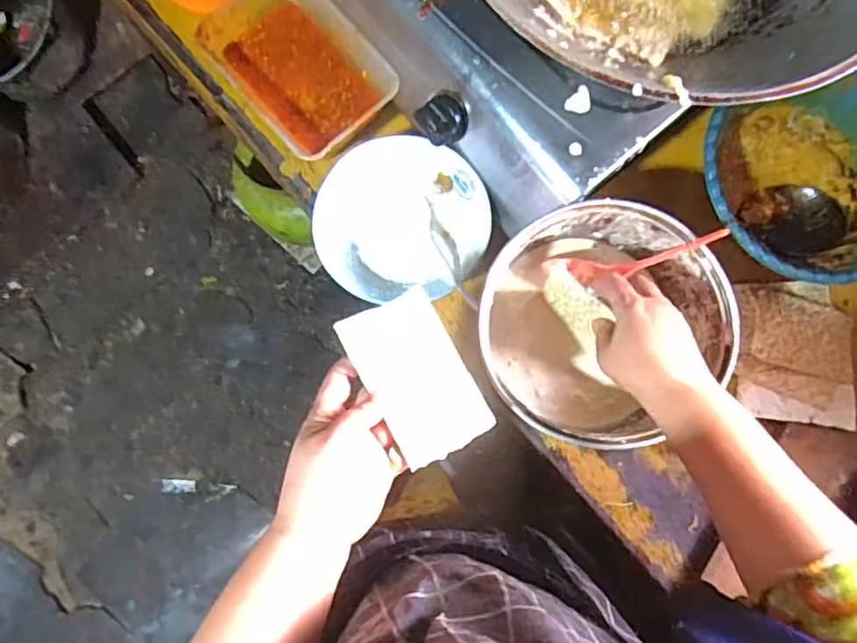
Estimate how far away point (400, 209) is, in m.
0.594
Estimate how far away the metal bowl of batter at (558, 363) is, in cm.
57.2
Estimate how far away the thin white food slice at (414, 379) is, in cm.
45.7
